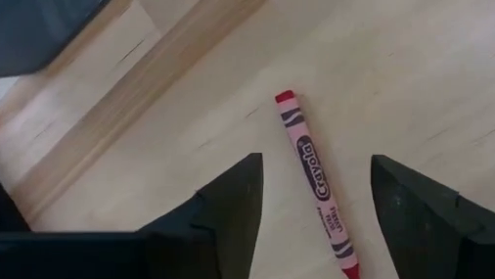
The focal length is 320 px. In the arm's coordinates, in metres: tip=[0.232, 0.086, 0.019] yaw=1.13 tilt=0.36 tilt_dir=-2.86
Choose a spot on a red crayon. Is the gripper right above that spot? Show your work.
Red crayon: at (292, 115)
Where the gripper would land: (329, 151)
Gap right in the image ≈ -0.015 m
Gap up in the image ≈ 0.016 m
Image right, in the arm's axes = (cos(yaw), sin(yaw)) = (cos(1.13), sin(1.13)) = (0.427, 0.904)
Image up, in the arm's axes = (-sin(yaw), cos(yaw)) = (-0.904, 0.427)
Move = gap right × image right + gap up × image up = -0.015 × (0.427, 0.904) + 0.016 × (-0.904, 0.427) = (-0.021, -0.007) m
Goal = tip + move = (0.232, 0.086) + (-0.021, -0.007) = (0.211, 0.079) m
Distance to move = √((-0.021)² + (-0.007)²) = 0.022 m
Lined up (within 0.02 m)? 0.022 ≥ 0.02, so no
